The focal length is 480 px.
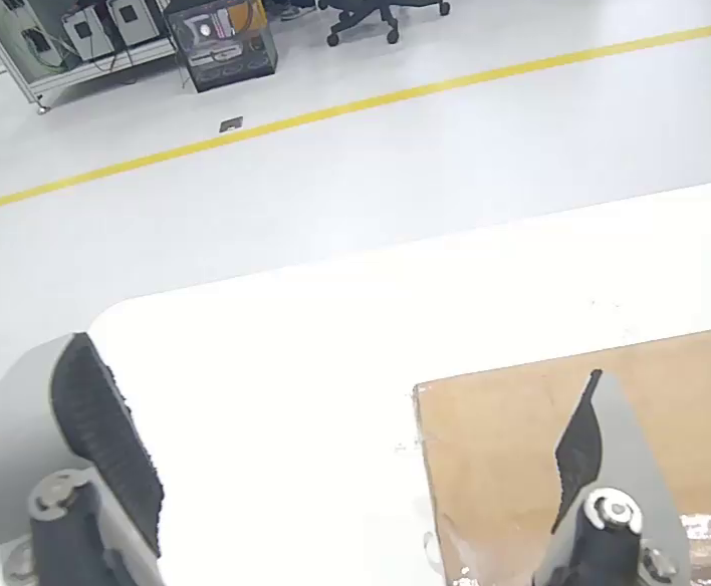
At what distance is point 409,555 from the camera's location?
0.358 m

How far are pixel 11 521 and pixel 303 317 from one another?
485 mm

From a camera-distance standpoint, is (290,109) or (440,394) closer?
(440,394)

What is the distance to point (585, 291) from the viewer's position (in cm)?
50.6

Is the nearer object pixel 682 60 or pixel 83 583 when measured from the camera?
pixel 83 583

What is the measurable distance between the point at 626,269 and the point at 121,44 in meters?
3.242

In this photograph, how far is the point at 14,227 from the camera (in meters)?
2.152

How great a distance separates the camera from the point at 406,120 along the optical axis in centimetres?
206.6

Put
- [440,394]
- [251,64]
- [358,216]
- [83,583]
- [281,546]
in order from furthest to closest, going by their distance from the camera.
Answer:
[251,64] > [358,216] > [281,546] > [440,394] > [83,583]

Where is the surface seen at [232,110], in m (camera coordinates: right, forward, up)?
(-0.612, 2.473, 0.902)

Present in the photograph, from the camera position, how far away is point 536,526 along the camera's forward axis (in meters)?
0.207

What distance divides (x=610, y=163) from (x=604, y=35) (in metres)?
1.015

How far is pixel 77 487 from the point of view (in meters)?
0.080

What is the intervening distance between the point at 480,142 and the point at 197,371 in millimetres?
1604

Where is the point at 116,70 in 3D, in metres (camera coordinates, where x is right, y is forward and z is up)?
(-1.425, 2.945, 1.328)

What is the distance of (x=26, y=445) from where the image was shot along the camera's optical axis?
0.084 meters

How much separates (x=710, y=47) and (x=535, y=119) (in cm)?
89.0

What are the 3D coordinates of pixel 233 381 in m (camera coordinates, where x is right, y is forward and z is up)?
(-0.135, 0.521, -0.098)

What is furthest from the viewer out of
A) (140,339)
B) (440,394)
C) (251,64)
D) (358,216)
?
(251,64)

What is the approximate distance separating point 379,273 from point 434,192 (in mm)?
1184

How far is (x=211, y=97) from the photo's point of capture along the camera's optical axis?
2.641 metres

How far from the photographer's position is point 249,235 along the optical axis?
1.735m

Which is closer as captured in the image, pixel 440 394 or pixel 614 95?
pixel 440 394
